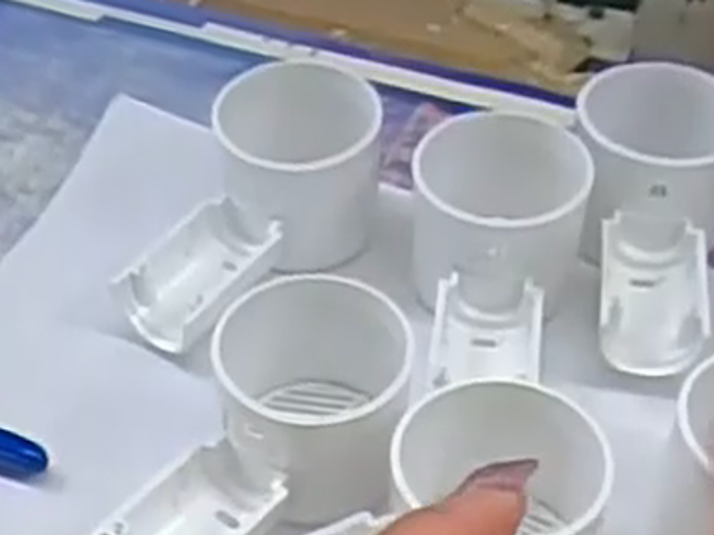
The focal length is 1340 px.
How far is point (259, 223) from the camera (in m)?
0.450
